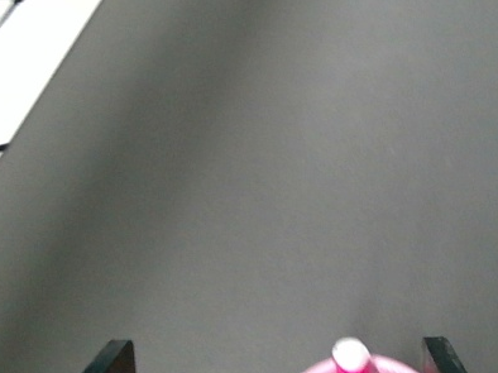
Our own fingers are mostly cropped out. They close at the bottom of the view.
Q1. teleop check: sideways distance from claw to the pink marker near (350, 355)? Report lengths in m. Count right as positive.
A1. 0.028

